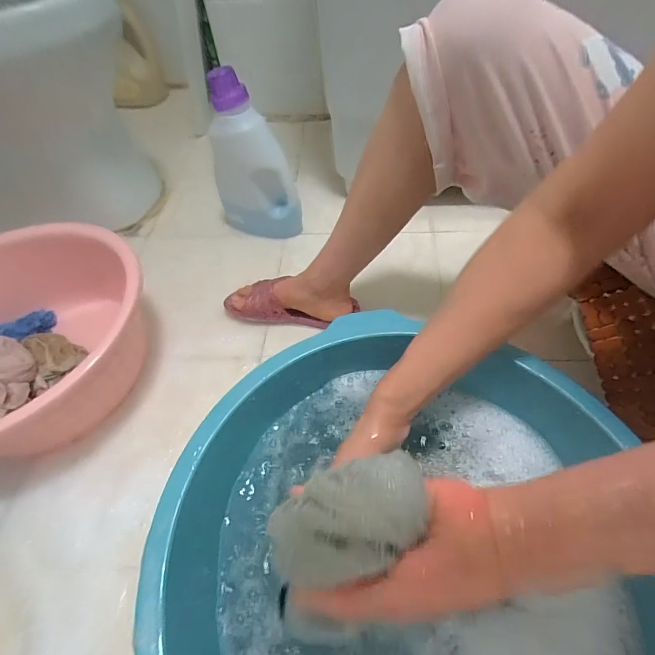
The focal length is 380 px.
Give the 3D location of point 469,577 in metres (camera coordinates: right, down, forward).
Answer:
(0.072, 0.126, 0.193)

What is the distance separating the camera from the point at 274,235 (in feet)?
2.65

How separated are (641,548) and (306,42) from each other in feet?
4.04

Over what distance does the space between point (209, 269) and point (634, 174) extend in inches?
27.22

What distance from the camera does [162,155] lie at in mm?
939

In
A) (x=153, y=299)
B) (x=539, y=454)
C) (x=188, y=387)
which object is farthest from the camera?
(x=153, y=299)

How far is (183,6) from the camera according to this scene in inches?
36.83

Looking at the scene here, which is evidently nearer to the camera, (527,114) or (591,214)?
(591,214)

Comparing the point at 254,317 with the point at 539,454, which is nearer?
the point at 539,454

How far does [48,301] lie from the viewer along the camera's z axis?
666 millimetres

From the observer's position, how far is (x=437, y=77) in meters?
0.35

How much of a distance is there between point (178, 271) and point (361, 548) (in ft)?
2.30

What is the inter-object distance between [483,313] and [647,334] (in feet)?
0.84

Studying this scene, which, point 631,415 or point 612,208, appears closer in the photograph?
point 612,208

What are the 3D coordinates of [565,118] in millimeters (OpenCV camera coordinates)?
(207, -182, 333)

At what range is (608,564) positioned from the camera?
19.5 centimetres

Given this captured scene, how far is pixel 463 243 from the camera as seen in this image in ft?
2.44

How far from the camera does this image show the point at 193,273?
0.78 m

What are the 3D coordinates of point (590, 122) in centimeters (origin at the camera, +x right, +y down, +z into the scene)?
(22.6, -17.6, 33.0)

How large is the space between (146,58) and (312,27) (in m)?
0.53

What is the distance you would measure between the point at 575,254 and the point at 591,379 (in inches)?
14.85

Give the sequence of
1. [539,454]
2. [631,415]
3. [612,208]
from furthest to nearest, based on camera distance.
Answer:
[631,415], [539,454], [612,208]

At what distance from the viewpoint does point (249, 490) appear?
388 millimetres
